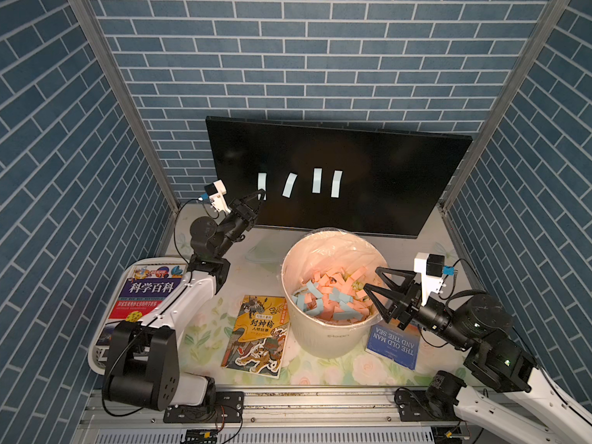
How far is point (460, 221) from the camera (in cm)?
118.4
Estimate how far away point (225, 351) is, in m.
0.842
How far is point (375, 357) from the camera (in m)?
0.835
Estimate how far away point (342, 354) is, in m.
0.836
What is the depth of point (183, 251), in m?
1.077
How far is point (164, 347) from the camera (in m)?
0.422
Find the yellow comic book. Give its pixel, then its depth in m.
(257, 344), 0.837 m
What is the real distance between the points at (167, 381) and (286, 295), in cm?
27.8
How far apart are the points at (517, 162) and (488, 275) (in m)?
0.395
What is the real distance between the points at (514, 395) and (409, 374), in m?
0.369
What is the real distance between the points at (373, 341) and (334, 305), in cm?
17.8
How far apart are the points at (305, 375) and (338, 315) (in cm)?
19.6
